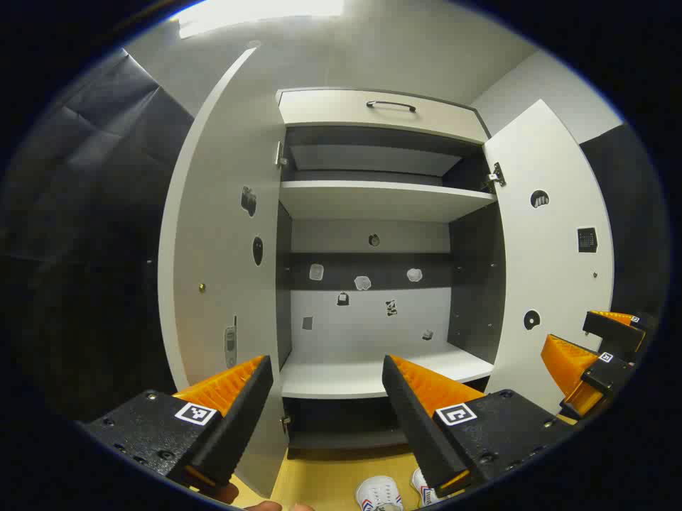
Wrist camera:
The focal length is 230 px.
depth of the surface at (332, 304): 0.527 metres
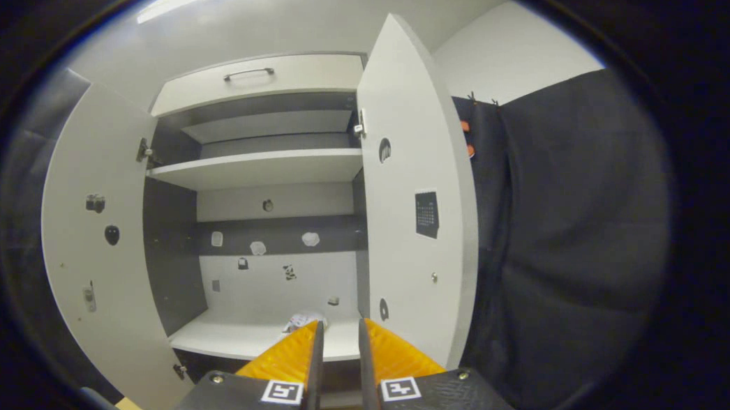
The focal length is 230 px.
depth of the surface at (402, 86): 0.219 metres
